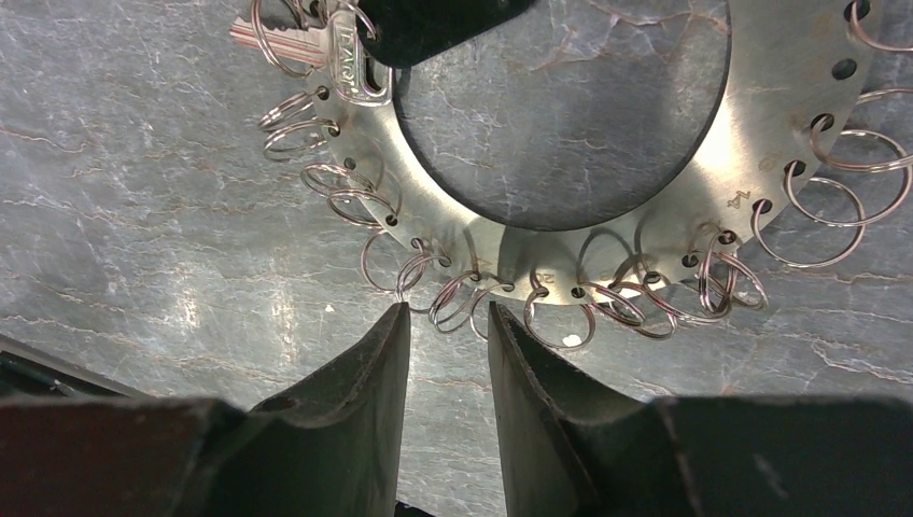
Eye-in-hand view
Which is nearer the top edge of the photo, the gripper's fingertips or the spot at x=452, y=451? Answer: The gripper's fingertips are closer to the top edge than the spot at x=452, y=451.
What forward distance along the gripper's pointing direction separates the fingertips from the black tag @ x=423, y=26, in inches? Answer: About 1.5 inches along the axis.
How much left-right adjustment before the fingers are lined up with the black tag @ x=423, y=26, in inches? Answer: Roughly 0.2 inches to the left for the black tag @ x=423, y=26.
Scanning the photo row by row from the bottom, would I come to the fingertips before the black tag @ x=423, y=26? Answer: Yes.
